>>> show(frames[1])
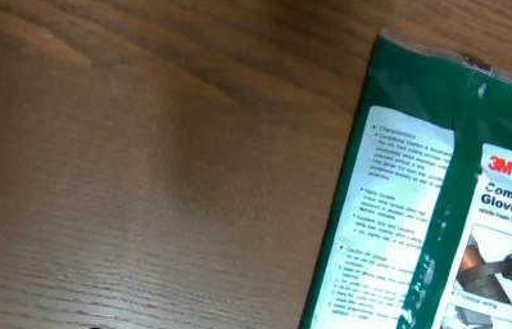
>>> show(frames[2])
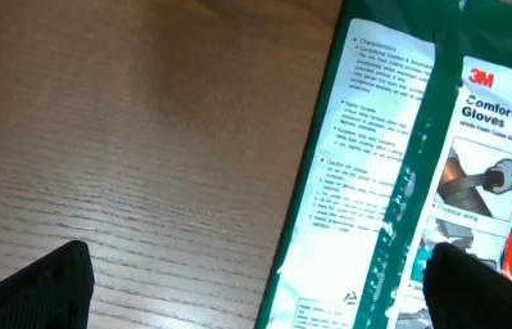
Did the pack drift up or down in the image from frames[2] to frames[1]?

Down

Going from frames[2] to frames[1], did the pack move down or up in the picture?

Down

